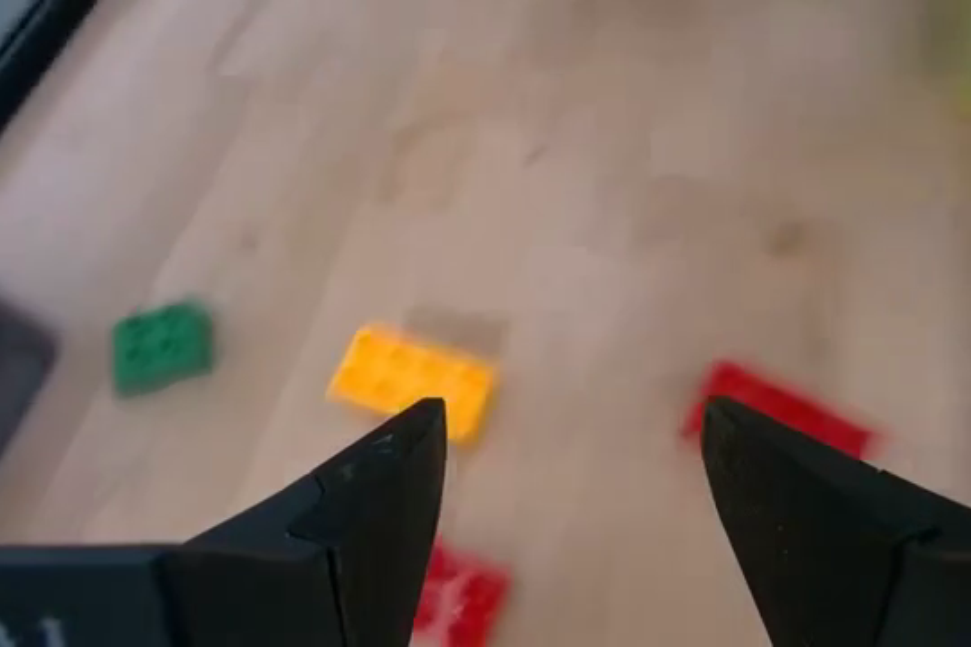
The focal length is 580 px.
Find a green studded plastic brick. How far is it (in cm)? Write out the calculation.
Pixel: (160, 340)
Edge pixels: (152, 311), (170, 383)
Apparent size = sqrt((170 - 152)^2 + (383 - 311)^2) = 74 px
Actual size: about 3.4 cm
Distance from the camera = focal length * actual size / apparent size = 580 * 3.4 / 74 = 26.6 cm
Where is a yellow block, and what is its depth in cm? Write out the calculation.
Pixel: (396, 371)
Edge pixels: (345, 357), (484, 406)
Apparent size = sqrt((484 - 345)^2 + (406 - 357)^2) = 147 px
Actual size: about 6.4 cm
Distance from the camera = focal length * actual size / apparent size = 580 * 6.4 / 147 = 25.3 cm
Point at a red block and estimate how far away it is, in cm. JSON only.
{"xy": [792, 405], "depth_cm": 21.9}
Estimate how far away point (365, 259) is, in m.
0.290
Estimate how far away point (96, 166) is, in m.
0.336
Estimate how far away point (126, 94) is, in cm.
35.7
